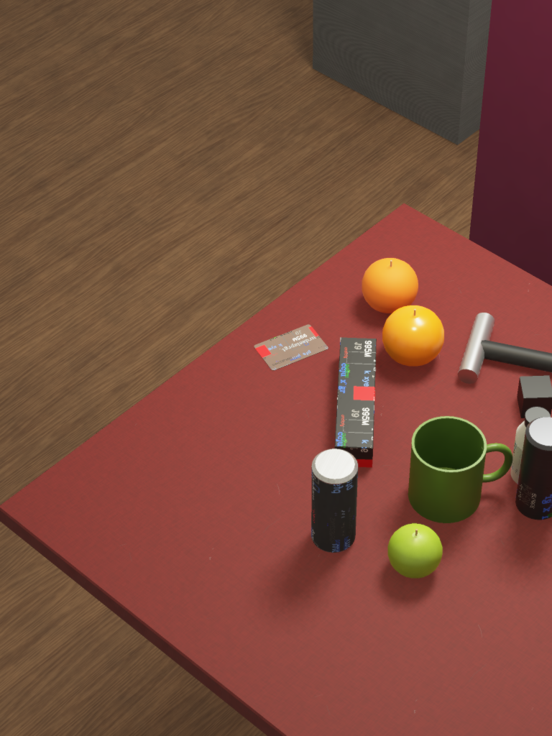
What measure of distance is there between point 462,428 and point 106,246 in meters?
1.720

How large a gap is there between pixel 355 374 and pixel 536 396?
0.759 ft

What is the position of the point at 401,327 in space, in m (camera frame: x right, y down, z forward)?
(0.162, -0.053, 2.143)

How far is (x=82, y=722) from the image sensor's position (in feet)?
9.016

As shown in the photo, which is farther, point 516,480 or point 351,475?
point 516,480

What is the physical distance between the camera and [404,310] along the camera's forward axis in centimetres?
215.9

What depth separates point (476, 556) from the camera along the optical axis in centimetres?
196.8

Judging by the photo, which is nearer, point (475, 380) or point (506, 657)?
point (506, 657)

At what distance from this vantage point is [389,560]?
6.340 feet

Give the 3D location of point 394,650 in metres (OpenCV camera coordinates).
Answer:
(0.135, 0.320, 1.875)

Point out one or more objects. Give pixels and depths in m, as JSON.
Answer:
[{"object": "card", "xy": [290, 347], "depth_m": 2.216}, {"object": "box", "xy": [356, 399], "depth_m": 2.098}]

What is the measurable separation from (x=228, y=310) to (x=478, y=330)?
1.295m

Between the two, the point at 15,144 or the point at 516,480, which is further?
the point at 15,144

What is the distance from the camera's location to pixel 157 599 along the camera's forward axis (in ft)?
6.330

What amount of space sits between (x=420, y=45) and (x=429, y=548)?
6.674ft

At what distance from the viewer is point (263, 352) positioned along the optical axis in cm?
221.0

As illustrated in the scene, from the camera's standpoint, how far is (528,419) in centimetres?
197.8

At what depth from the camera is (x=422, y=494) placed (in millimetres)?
1984
